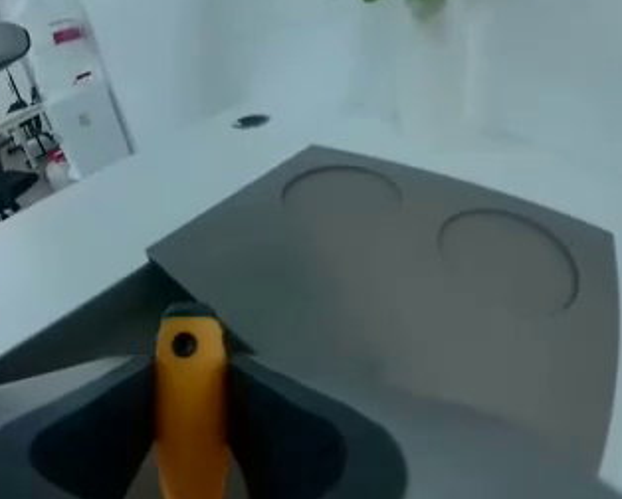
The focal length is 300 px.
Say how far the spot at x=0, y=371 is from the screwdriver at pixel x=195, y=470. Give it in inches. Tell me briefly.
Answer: As the crow flies, the spot at x=0, y=371 to the screwdriver at pixel x=195, y=470 is 5.2 inches.
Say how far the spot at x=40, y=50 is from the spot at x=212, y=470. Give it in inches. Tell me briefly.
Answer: As the crow flies, the spot at x=40, y=50 to the spot at x=212, y=470 is 53.1 inches.
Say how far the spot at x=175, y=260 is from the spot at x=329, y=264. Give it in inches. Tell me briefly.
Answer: As the crow flies, the spot at x=175, y=260 to the spot at x=329, y=264 is 3.2 inches.
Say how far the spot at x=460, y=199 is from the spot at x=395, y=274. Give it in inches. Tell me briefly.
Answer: As the crow flies, the spot at x=460, y=199 to the spot at x=395, y=274 is 3.2 inches.
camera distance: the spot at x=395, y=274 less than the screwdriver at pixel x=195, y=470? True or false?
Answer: False
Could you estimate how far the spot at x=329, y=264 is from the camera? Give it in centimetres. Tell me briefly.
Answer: The estimated depth of the spot at x=329, y=264 from the camera is 15.3 centimetres.
